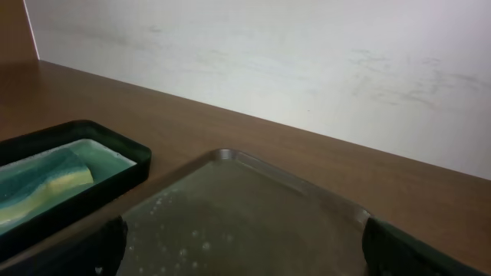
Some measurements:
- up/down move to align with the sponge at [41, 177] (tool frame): 11.1 cm down.
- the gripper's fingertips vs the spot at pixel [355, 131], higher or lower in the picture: Lower.
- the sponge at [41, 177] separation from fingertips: 34.8 cm.
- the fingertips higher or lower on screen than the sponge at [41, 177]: Lower.
